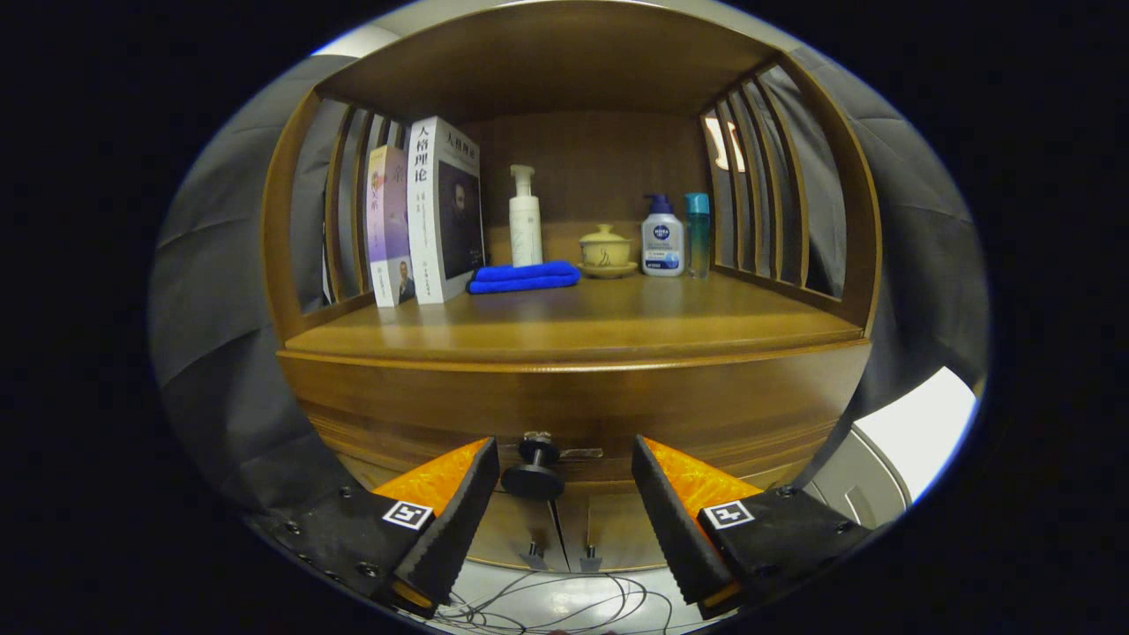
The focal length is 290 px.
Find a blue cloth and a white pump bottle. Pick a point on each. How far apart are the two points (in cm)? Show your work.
Blue cloth: pixel (554, 274), depth ~ 33.5 cm
White pump bottle: pixel (523, 204), depth ~ 35.8 cm
Gap in the image plane ~ 13.1 cm
Depth gap = 35.8 - 33.5 = 2.3 cm
Total distance = sqrt(gap in the image plane**2 + depth gap**2) = sqrt(13.1**2 + 2.3**2) = 13.3 cm
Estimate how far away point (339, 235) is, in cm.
25.1
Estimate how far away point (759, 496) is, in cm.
6.4
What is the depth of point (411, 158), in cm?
23.4
